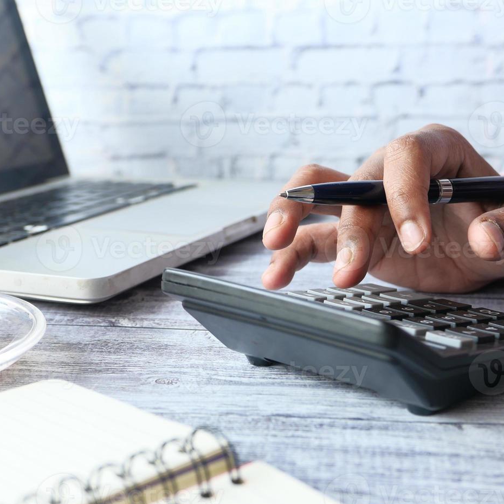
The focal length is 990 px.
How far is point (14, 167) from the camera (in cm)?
83.9
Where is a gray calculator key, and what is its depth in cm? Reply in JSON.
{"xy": [406, 297], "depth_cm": 46.2}
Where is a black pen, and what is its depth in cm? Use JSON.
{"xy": [435, 192], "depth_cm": 50.2}
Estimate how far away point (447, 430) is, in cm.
38.6
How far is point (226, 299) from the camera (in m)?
0.408
